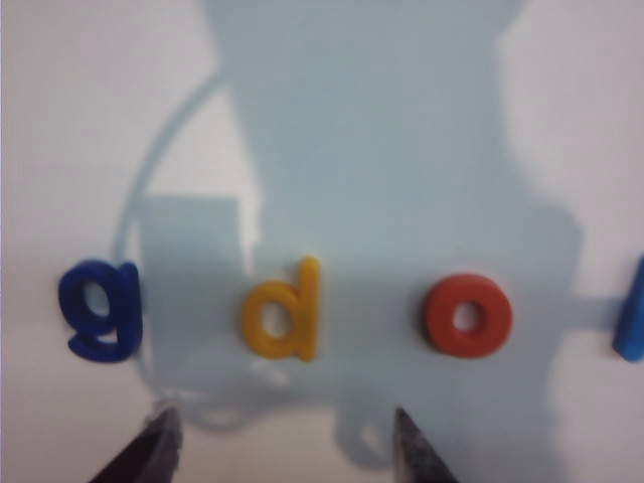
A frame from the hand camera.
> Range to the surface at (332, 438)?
6.1 inches.
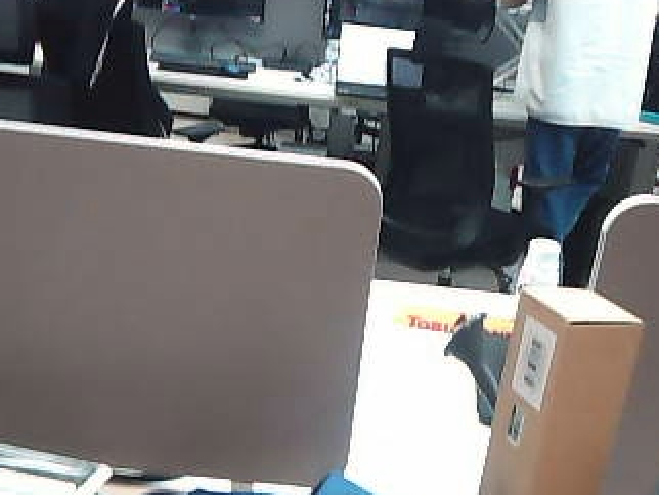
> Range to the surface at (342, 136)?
145.3 inches.
